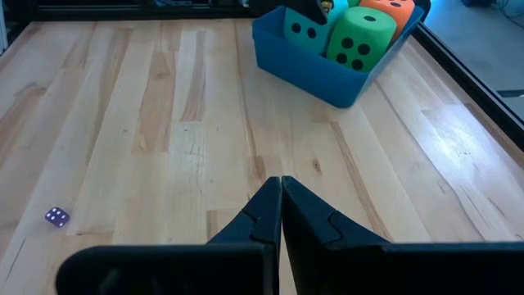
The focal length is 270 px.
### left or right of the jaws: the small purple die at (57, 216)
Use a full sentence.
The small purple die at (57, 216) lies to the gripper's left.

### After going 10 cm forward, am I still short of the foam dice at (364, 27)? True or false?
True.

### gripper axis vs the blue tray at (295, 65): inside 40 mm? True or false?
False.

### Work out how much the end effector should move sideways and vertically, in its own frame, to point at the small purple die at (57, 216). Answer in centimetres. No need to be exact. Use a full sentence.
In gripper coordinates, pointing the fingers straight at the small purple die at (57, 216) calls for a shift of 20 cm left and 9 cm down.

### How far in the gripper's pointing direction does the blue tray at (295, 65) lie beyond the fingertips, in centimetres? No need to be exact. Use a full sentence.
In the gripper's forward direction, the gap from the tips to the blue tray at (295, 65) measures 30 cm.

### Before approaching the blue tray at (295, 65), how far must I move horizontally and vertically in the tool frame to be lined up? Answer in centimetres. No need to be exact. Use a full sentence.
To center the blue tray at (295, 65) on the tool axis, the gripper moves 4 cm right and 3 cm up.

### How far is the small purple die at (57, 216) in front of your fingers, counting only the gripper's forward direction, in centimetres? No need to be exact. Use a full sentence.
The gripper's remaining advance to be level with the small purple die at (57, 216) is 11 cm.

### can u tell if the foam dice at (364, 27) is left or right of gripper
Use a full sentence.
Relative to the end effector, the foam dice at (364, 27) falls on the right.

